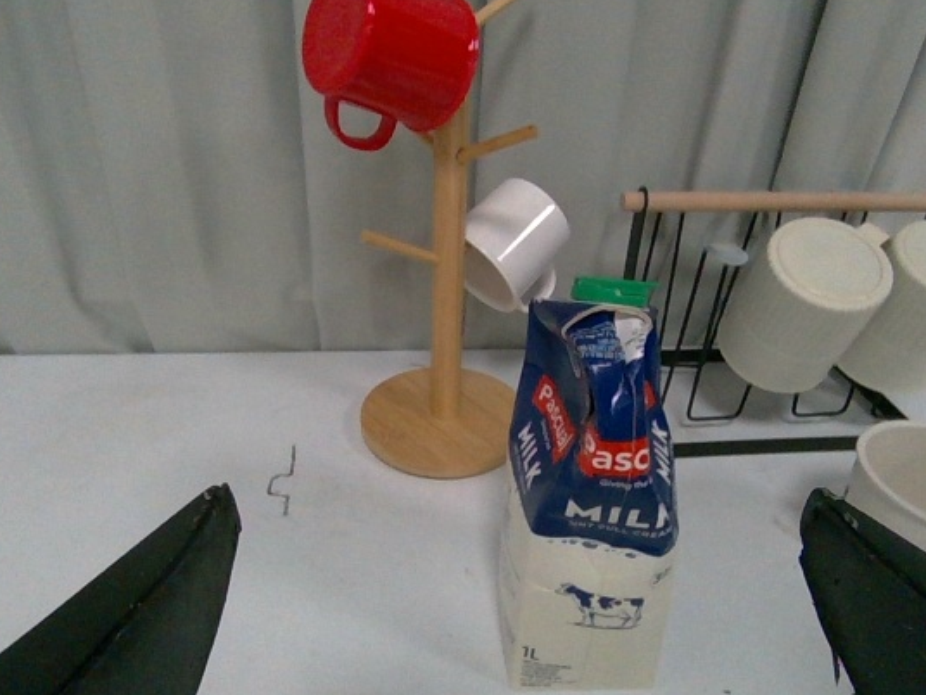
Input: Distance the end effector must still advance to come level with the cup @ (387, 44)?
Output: approximately 27.8 centimetres
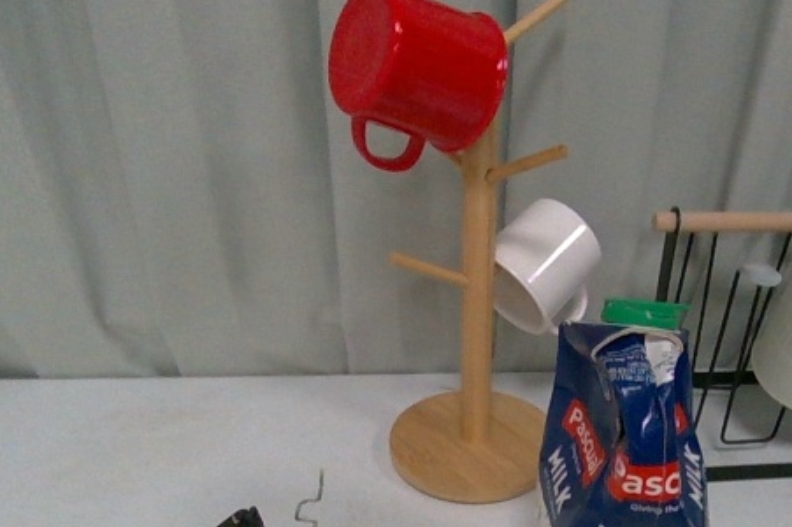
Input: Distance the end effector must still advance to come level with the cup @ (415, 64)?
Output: approximately 27.9 centimetres
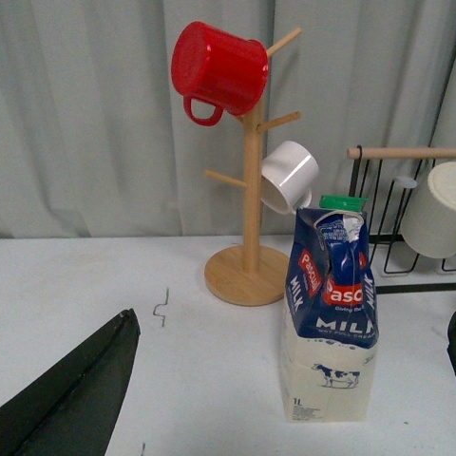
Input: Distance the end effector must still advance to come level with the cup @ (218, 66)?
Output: approximately 27.8 centimetres
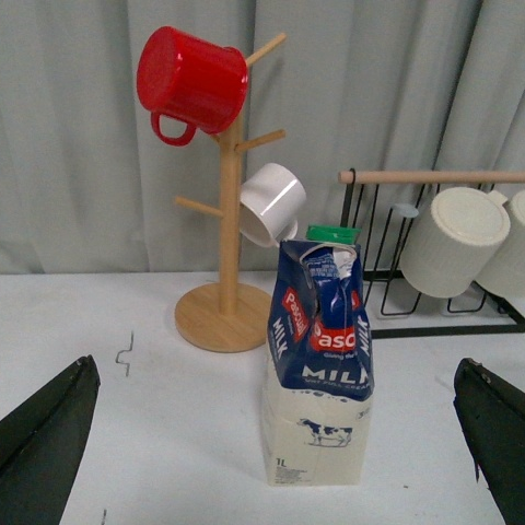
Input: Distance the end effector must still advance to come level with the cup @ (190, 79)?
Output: approximately 28.0 centimetres
